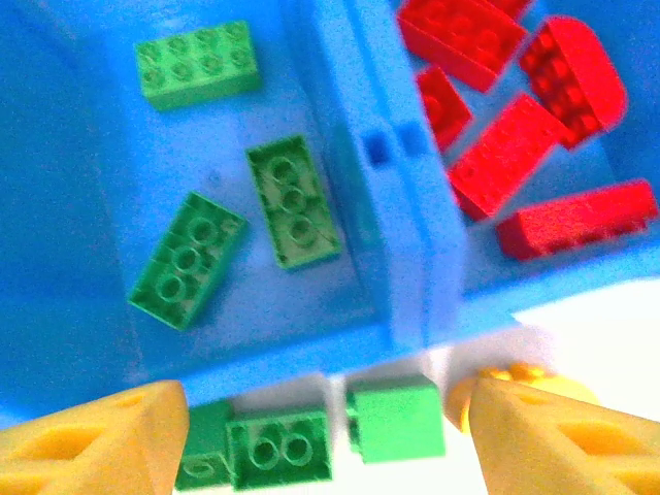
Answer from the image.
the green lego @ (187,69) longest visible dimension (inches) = 2.5
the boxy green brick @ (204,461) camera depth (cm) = 19.2
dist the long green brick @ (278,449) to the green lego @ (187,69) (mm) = 201
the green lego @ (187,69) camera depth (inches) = 8.5
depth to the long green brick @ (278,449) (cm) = 19.3
